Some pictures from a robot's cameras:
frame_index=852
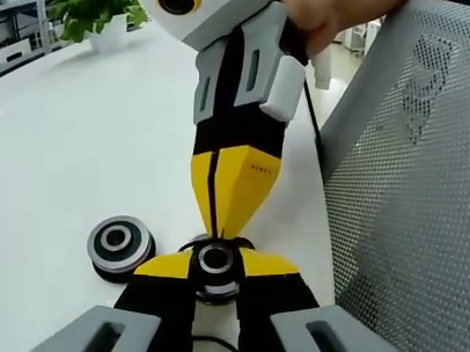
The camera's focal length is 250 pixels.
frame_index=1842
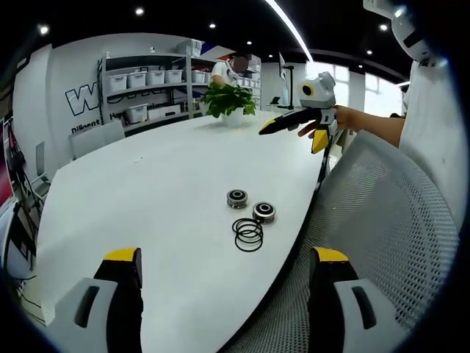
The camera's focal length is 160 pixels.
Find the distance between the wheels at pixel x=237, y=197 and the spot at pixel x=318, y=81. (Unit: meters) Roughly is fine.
Measured in 3D, the distance from the wheels at pixel x=237, y=197 to the spot at pixel x=318, y=81 is 0.28m.
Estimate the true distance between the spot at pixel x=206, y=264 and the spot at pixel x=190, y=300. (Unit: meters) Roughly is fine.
The spot at pixel x=206, y=264 and the spot at pixel x=190, y=300 are 0.06m apart.
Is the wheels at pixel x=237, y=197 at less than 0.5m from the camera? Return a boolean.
True
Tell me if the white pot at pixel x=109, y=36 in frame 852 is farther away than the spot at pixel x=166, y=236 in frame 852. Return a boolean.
True
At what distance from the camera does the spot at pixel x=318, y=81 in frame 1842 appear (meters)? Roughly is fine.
Relative to the camera, the spot at pixel x=318, y=81 in frame 1842 sits at a depth of 0.22m.
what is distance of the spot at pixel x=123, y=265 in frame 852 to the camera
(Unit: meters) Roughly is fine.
The camera is separated from the spot at pixel x=123, y=265 in frame 852 by 0.12m.
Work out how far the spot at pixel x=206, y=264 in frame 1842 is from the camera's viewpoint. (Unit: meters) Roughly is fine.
The image puts the spot at pixel x=206, y=264 in frame 1842 at a depth of 0.19m.
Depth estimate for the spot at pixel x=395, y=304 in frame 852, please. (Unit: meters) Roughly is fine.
From where the picture was taken, the spot at pixel x=395, y=304 in frame 852 is about 0.11m away.
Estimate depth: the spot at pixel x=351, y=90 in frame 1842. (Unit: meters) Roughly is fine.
By my estimate, the spot at pixel x=351, y=90 in frame 1842 is 3.38m from the camera.
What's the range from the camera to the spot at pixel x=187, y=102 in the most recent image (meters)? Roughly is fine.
The distance between the lens and the spot at pixel x=187, y=102 in the most recent image is 2.64m.
